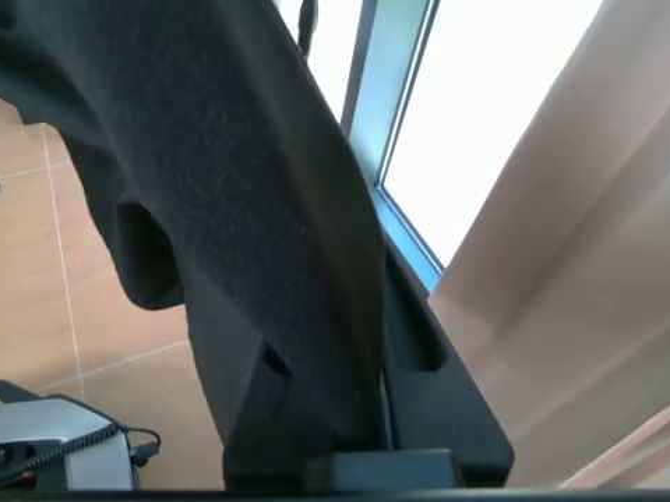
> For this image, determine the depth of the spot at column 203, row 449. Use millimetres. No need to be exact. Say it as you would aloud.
One thousand twenty-eight millimetres
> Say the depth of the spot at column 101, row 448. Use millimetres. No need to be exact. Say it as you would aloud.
Seven hundred seventy-seven millimetres
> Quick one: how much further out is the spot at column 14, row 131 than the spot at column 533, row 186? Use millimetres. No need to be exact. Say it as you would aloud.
Eight hundred sixty-eight millimetres
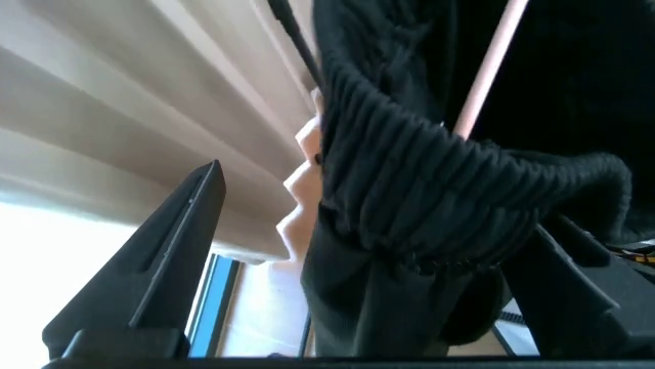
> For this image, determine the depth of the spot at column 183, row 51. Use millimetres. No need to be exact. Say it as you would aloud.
Six hundred eighty-five millimetres
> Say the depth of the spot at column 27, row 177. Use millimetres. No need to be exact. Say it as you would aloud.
Four hundred sixty-six millimetres
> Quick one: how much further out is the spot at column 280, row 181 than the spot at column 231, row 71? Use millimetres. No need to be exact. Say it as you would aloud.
Three hundred eighty-two millimetres
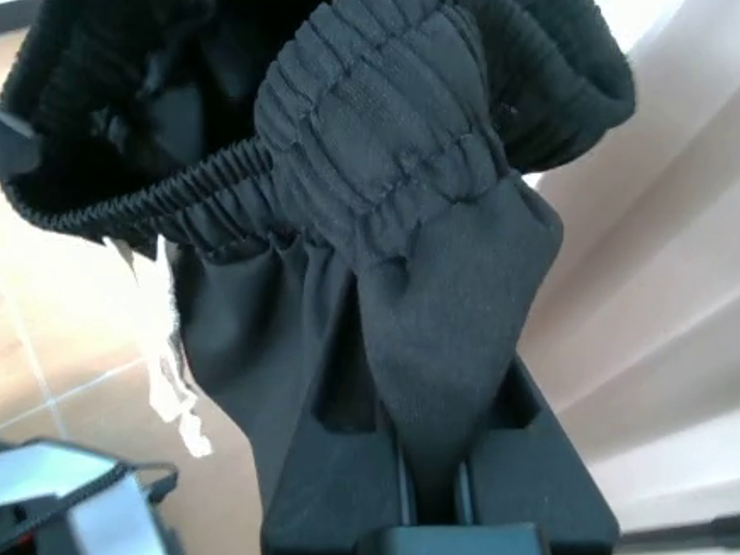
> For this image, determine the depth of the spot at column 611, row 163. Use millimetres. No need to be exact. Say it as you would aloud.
Six hundred ninety-nine millimetres
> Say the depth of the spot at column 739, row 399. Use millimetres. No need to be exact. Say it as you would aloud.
Six hundred fifty-three millimetres
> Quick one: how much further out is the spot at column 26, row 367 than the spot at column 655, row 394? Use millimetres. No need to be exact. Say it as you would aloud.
Two hundred eighty-seven millimetres
